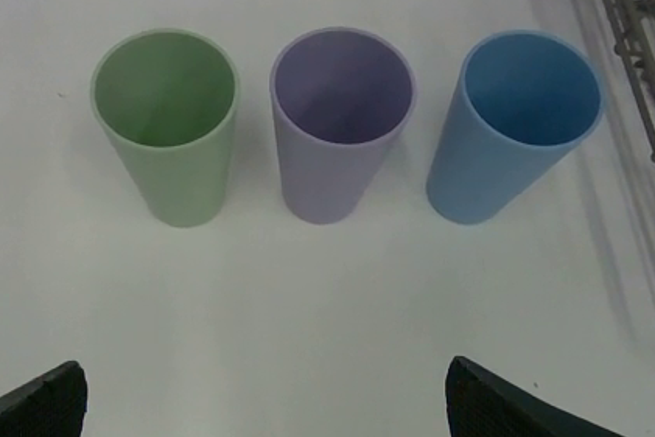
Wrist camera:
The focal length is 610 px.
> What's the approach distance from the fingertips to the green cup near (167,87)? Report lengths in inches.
Roughly 11.3 in.
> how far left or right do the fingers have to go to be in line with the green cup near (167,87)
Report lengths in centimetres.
Estimate: 6.5 cm to the left.
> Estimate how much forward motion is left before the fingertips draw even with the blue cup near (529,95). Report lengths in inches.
Something like 11.3 in.
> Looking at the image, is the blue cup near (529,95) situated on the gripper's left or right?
Easy: right.
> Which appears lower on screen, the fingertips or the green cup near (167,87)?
In the shot, the fingertips appear lower than the green cup near (167,87).
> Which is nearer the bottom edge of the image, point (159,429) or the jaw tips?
Point (159,429) is nearer the bottom of the image than the jaw tips.
